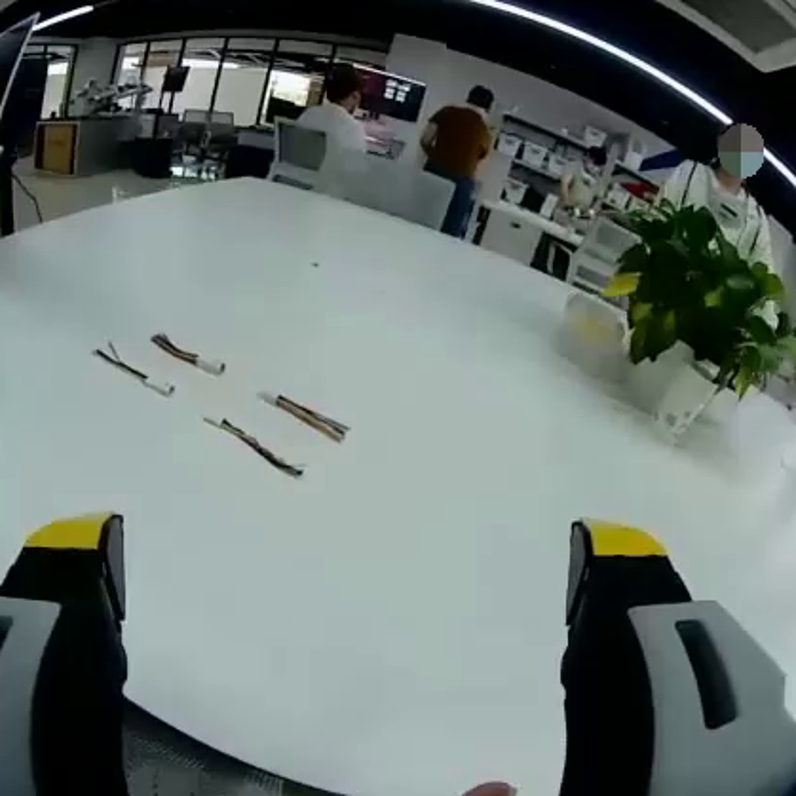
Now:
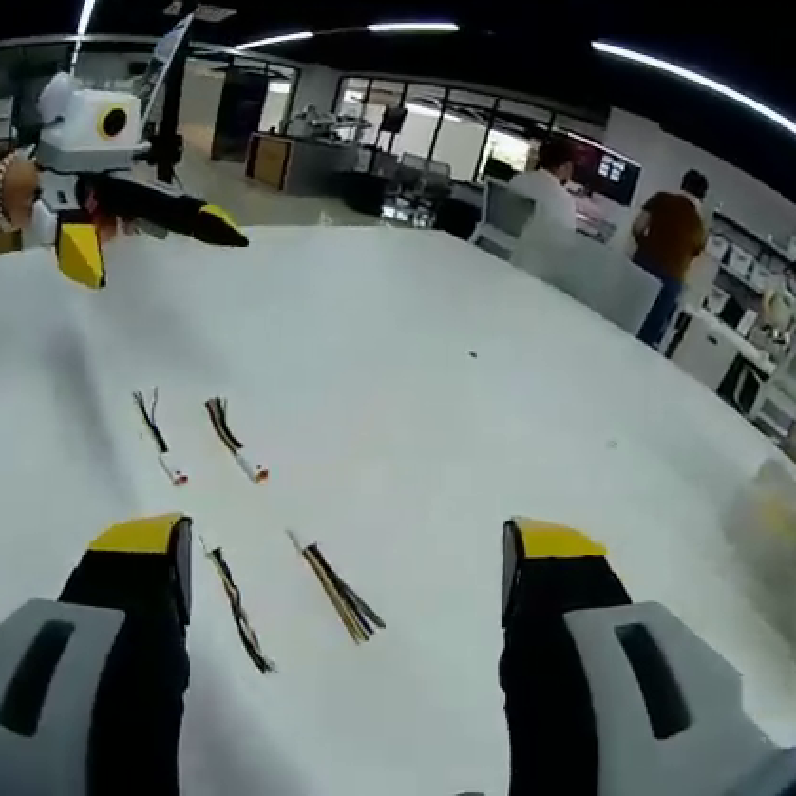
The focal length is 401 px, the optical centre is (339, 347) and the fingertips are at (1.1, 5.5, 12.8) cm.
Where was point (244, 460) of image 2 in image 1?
[205, 364]
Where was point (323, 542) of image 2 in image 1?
[284, 391]
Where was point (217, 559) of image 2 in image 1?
[227, 425]
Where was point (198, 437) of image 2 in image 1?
[162, 362]
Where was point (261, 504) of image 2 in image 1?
[232, 384]
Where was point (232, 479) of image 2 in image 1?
[203, 379]
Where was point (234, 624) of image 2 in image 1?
[259, 455]
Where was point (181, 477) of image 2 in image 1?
[170, 388]
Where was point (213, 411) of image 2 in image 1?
[160, 343]
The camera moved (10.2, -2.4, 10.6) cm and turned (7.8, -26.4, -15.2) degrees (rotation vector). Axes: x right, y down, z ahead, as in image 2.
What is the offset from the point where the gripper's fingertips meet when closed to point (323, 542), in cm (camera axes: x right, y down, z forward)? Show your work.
Same point in image 1: (284, 391)
Lens distortion: noticeable, but triangulation still works here
Without the rotation = (284, 391) rotated by (-7.8, 26.4, 15.2) degrees = (454, 459)
Parallax in x = 454 − 323 = 131 px
Pixels from centre = 454 − 339 = 115 px
Depth = (focal length × move right − pixels from centre × move ahead) / parallax = (401 × 10.2 − 115 × 10.6) / 131 = (4090.2 − 1219) / 131 = 2871.2 / 131 = 21.9 cm
Right of the camera ≈ -1.0 cm
Down from the camera ≈ 11.6 cm
Offset = (right, down, depth) − fingertips = (-1.0, 11.6, 21.9) − (1.1, 5.5, 12.8) = (-2.1, 6.1, 9.1) cm
Between the fingers? no
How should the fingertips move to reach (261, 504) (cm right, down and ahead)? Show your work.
Same point in image 1: (232, 384)
Lens distortion: small
Without the rotation = (232, 384) rotated by (-7.8, 26.4, 15.2) degrees = (405, 434)
Parallax in x = 405 − 261 = 144 px
Pixels from centre = 405 − 339 = 66 px
Depth = (focal length × move right − pixels from centre × move ahead) / parallax = (401 × 10.2 − 66 × 10.6) / 144 = (4090.2 − 699.6) / 144 = 3390.6 / 144 = 23.5 cm
Right of the camera ≈ -4.9 cm
Down from the camera ≈ 9.9 cm
Offset = (right, down, depth) − fingertips = (-4.9, 9.9, 23.5) − (1.1, 5.5, 12.8) = (-6.0, 4.4, 10.7) cm
Between the fingers? no
